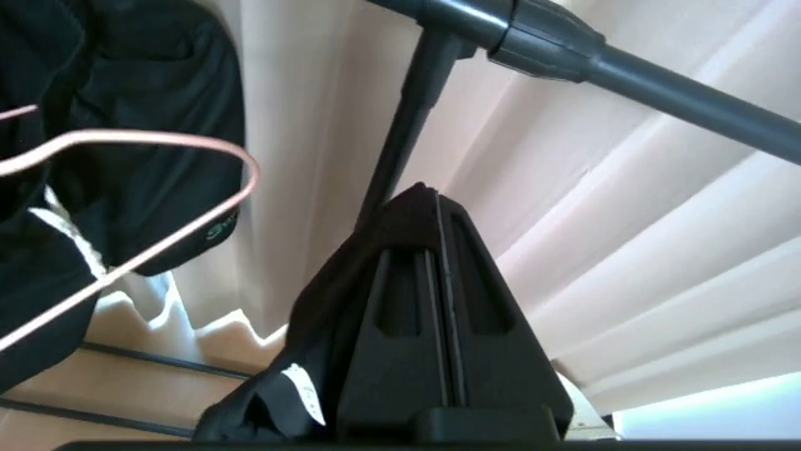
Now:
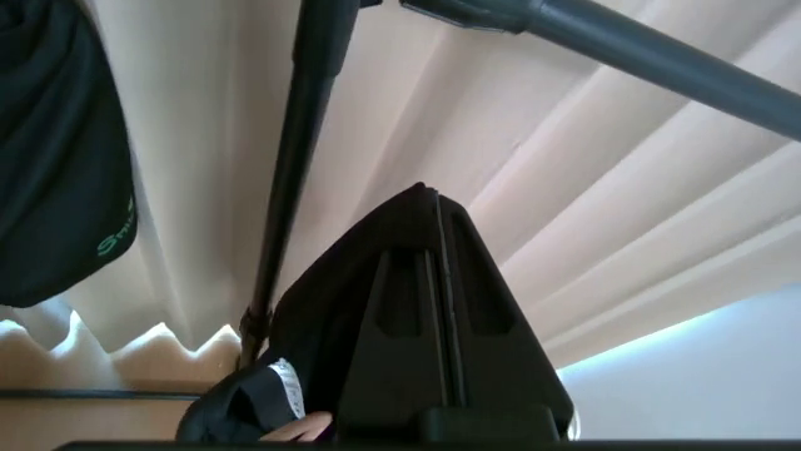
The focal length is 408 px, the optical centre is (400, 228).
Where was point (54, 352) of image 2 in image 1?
[151, 323]
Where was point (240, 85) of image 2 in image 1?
[339, 105]
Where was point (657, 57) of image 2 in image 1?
[702, 105]
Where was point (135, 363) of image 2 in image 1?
[214, 342]
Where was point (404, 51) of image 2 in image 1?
[485, 83]
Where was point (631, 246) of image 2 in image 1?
[703, 286]
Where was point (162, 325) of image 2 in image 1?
[239, 311]
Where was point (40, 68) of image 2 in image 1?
[197, 86]
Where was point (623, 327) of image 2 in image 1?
[693, 375]
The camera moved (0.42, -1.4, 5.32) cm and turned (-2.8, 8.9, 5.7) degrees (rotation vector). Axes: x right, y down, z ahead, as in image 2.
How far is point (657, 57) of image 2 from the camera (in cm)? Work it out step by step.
In image 1: (702, 105)
Lens distortion: small
Corrected for the turn = (702, 105) rotated by (2.8, -8.9, -5.7) degrees = (604, 71)
Disparity in x = 604 - 657 = -53 px
Pixels from centre = 604 - 400 = 204 px
Depth = (focal length * move right - pixels from centre * move ahead) / disparity = (408 * 0.42 - 204 * 5.32) / (-53) = (171.36 - 1085.28) / (-53) = -913.92 / (-53) = 17.2 cm
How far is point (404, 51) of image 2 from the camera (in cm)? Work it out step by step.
In image 1: (485, 83)
Lens distortion: small
Corrected for the turn = (485, 83) rotated by (2.8, -8.9, -5.7) degrees = (406, 58)
Disparity in y = 58 - 51 = 7 px, too small to triangulate
Estimated depth: about 47.4 cm
